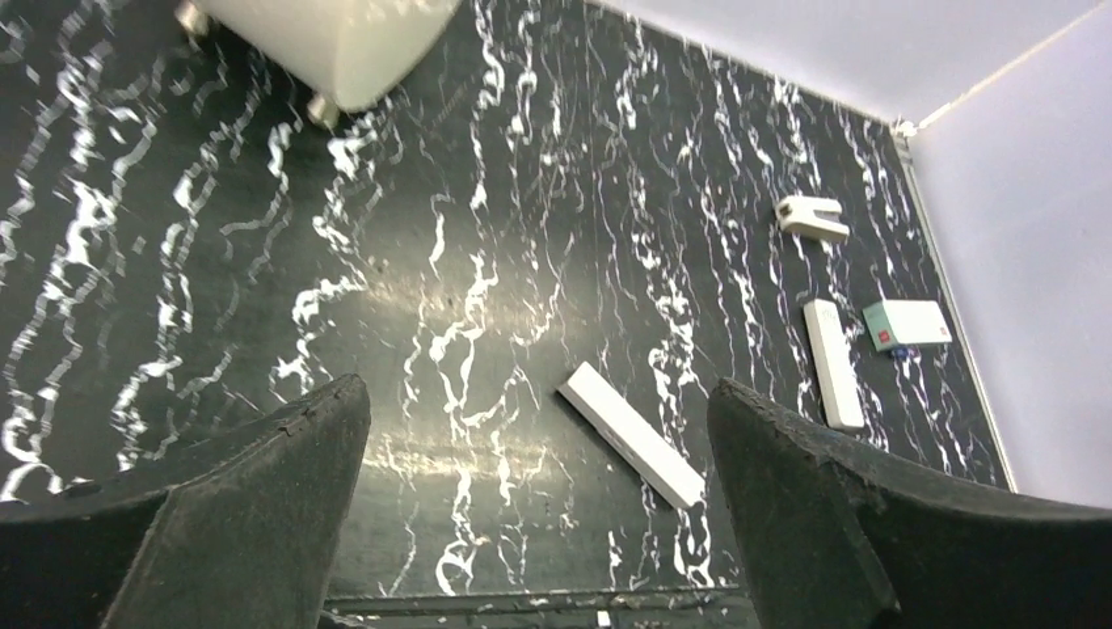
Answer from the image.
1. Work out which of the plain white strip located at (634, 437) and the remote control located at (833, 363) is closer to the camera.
The plain white strip is nearer.
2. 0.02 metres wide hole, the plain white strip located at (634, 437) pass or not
Nope
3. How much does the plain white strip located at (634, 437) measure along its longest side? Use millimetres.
Somewhere around 154 millimetres.
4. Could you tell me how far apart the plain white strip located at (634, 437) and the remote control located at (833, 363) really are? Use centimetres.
I'd say 29.4 centimetres.
